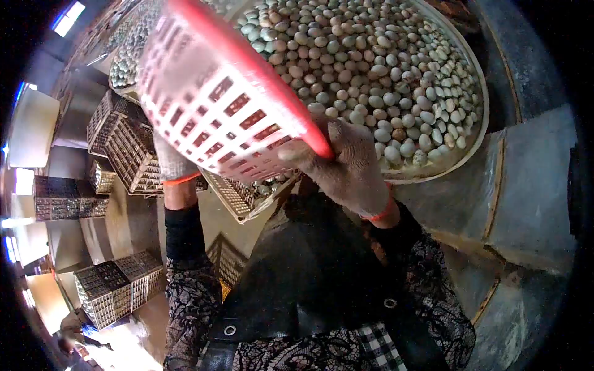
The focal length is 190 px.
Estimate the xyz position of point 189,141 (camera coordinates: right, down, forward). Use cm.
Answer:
(-9.4, -4.4, 14.9)

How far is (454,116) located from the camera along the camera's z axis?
1.422ft

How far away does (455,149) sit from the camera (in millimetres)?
432

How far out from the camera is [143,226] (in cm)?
134.5

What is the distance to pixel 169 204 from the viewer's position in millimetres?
241

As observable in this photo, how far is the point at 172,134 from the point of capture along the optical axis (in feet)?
0.468

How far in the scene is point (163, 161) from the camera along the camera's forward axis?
0.697 ft

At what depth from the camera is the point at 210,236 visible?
4.478ft

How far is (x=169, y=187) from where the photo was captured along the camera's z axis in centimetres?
23.4

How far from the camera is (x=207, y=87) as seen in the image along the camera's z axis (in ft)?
0.358
